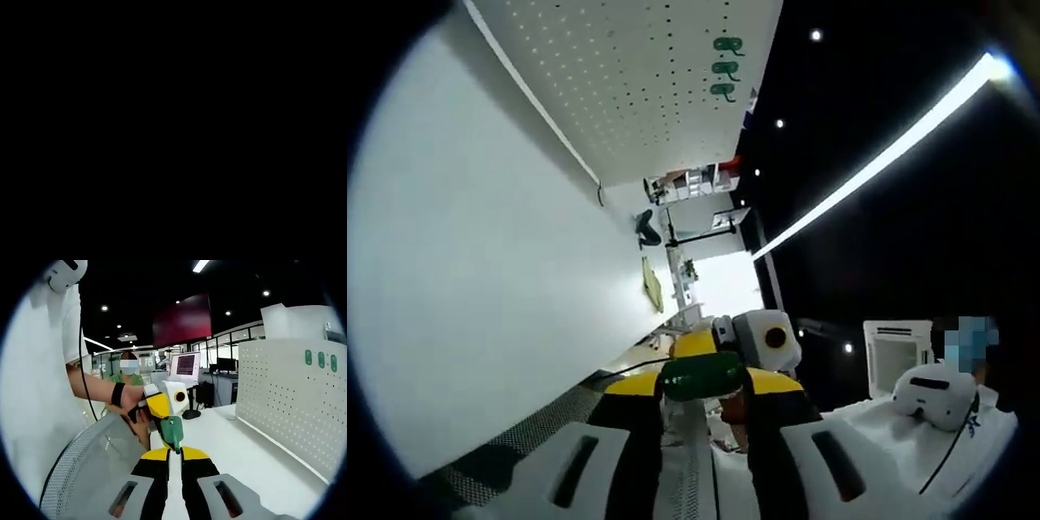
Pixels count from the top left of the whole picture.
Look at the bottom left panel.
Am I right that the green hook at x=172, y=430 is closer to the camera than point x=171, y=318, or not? Yes.
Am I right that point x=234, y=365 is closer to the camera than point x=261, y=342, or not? No.
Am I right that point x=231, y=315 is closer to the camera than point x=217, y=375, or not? No.
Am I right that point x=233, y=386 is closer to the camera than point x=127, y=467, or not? No.
